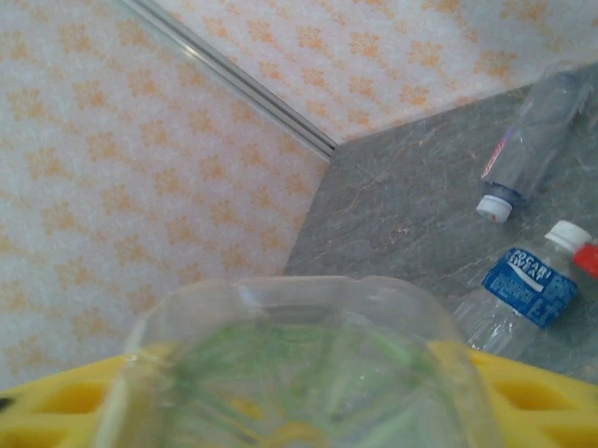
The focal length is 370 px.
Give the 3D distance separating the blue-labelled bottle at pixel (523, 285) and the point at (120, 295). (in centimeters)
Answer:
61.8 cm
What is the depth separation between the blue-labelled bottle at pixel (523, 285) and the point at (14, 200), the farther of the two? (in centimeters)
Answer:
26.2 cm
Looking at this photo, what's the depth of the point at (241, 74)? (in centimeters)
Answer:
75.1 cm
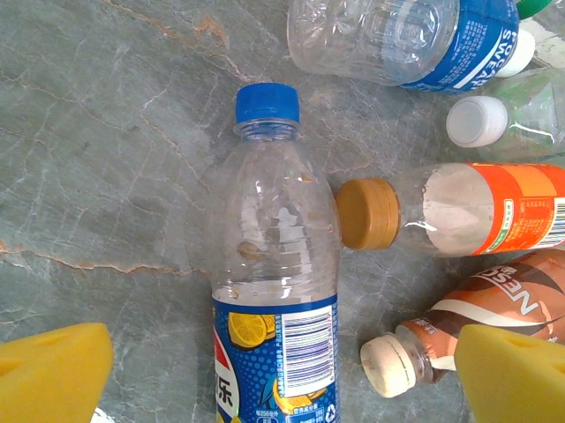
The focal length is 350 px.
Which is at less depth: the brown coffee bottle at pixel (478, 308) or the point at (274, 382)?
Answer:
The point at (274, 382)
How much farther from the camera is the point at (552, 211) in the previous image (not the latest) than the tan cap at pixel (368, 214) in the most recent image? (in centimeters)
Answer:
20.2 cm
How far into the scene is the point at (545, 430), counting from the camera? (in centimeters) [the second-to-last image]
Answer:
5.6 cm
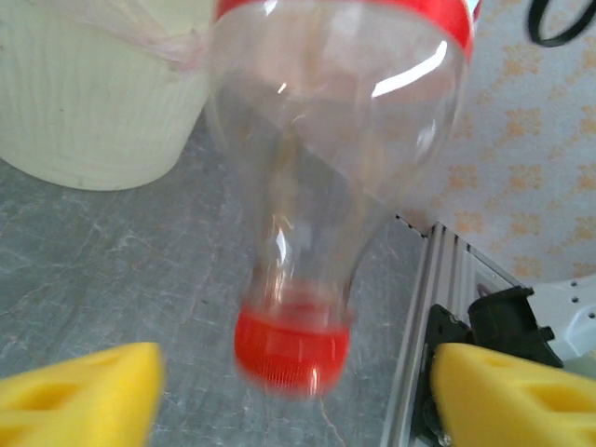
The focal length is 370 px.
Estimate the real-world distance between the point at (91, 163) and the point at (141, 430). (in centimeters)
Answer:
33.3 cm
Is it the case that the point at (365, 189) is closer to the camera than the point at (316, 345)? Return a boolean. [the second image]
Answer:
False
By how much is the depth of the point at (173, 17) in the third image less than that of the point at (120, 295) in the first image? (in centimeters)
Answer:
38.4 cm
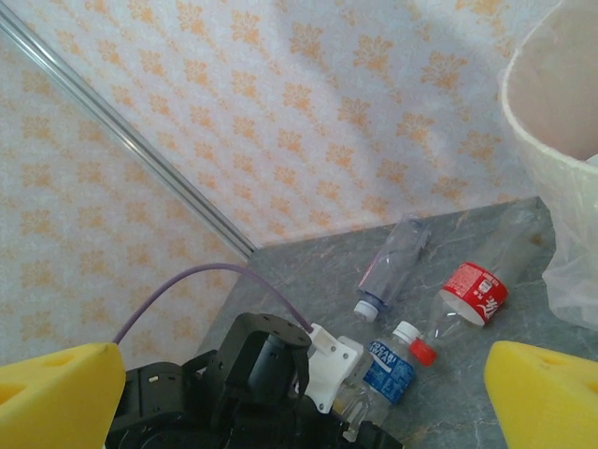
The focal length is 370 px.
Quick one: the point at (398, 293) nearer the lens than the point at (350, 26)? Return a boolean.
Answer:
False
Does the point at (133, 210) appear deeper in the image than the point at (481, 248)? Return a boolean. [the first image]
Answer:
True
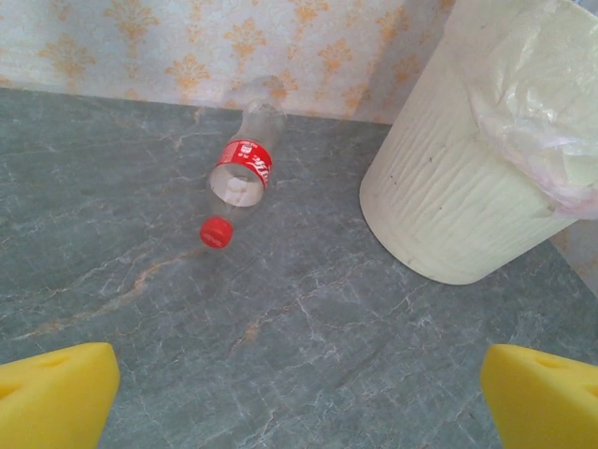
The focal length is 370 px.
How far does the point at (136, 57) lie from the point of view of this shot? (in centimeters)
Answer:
46.7 cm
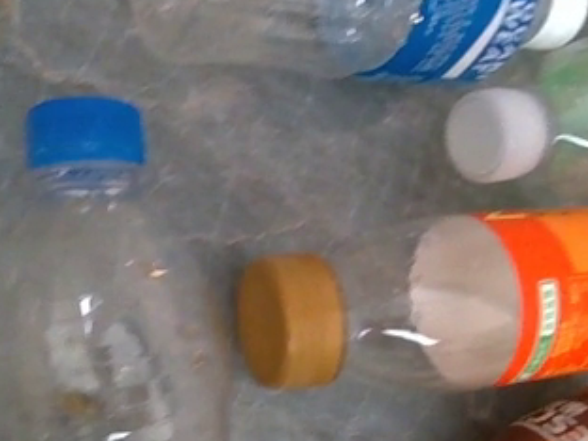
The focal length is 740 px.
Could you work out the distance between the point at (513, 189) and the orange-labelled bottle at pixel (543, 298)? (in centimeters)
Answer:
9.0 cm
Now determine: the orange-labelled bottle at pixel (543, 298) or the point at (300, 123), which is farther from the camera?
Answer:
The point at (300, 123)
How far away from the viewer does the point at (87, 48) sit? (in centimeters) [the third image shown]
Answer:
26.0 cm
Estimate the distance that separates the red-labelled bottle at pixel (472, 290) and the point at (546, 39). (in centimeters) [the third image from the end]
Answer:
26.7 cm
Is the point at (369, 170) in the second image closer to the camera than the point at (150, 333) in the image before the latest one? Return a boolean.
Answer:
True
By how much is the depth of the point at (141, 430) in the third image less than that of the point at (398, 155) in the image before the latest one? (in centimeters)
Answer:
34.1 cm
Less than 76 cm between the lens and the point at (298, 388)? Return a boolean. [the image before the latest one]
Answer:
True
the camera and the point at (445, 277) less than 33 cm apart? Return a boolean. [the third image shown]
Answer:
False
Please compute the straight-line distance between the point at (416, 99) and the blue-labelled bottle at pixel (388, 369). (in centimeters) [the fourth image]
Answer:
35.7 cm
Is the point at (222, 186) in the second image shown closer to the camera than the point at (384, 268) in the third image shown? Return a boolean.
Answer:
True
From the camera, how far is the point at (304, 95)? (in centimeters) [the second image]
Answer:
20.9 cm
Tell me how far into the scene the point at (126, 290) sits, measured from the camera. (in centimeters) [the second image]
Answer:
16.9 cm
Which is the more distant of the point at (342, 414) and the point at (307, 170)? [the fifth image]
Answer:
The point at (307, 170)
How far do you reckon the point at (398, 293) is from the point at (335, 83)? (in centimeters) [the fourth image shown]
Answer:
32.3 cm
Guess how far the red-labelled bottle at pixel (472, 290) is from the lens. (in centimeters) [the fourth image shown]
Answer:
41.2 cm
